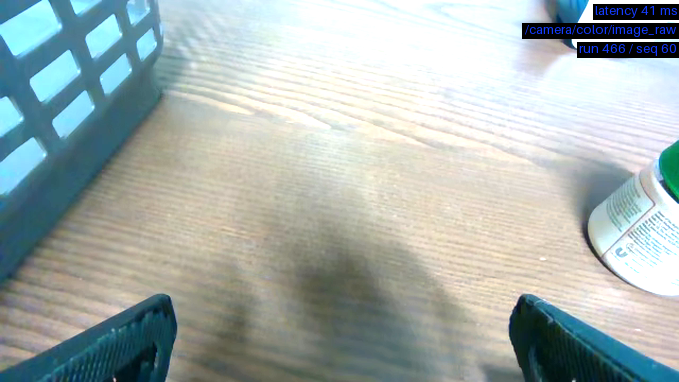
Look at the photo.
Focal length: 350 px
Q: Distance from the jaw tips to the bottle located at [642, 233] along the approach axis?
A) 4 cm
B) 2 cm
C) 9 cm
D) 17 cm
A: C) 9 cm
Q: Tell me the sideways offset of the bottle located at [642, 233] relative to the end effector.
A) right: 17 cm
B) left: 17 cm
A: A) right: 17 cm
